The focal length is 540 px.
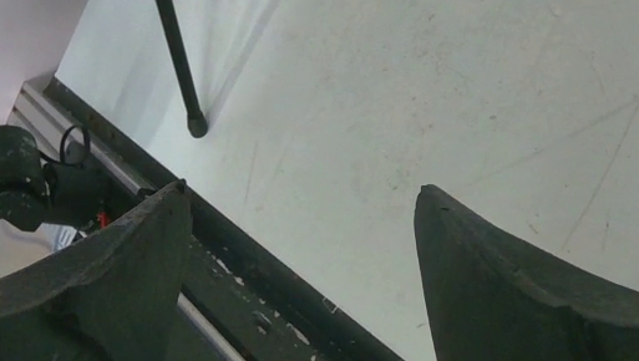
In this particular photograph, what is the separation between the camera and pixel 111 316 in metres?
0.09

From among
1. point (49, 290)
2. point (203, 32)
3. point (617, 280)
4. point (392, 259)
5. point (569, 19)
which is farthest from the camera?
point (203, 32)

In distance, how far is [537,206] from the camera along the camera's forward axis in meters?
0.33

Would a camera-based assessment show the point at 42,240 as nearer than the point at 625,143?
No

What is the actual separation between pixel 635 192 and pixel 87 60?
25.13 inches

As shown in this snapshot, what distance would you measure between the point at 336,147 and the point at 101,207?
289 mm

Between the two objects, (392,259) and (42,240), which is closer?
(392,259)

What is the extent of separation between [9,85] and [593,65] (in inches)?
30.30

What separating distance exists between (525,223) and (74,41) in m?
0.65

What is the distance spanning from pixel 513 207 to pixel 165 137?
36.4 centimetres

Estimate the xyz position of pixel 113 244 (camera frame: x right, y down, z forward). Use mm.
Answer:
(-38, 12, 99)

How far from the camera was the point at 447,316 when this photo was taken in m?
0.12

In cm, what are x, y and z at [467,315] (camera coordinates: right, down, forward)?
(2.8, 2.5, 10.5)

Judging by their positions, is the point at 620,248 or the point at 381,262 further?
the point at 381,262

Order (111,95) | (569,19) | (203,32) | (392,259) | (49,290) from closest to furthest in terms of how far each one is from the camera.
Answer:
(49,290), (569,19), (392,259), (203,32), (111,95)

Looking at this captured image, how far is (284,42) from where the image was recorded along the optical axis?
1.562 ft

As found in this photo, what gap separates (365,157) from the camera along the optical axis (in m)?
0.41

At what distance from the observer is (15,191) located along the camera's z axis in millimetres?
479

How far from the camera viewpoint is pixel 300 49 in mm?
463

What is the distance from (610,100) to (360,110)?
0.17m

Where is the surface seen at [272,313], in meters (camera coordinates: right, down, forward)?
(-0.038, 0.103, 0.431)

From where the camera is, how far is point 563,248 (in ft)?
1.03

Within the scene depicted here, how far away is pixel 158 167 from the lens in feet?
1.83
